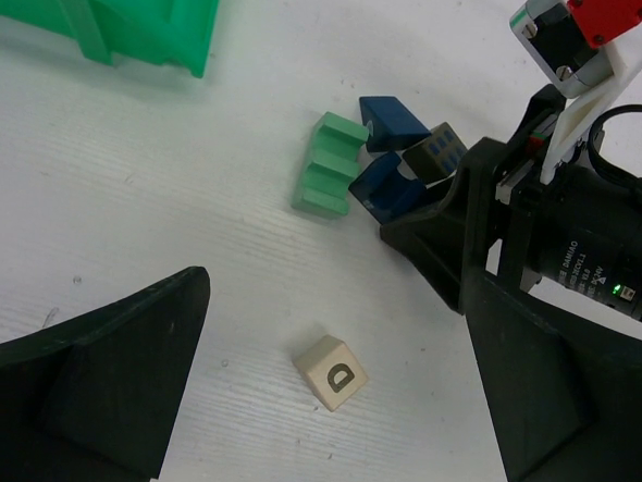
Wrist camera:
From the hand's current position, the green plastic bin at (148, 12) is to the left.
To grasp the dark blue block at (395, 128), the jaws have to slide right.
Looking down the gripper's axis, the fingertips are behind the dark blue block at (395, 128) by 15.1cm.
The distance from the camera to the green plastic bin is 19.6cm.
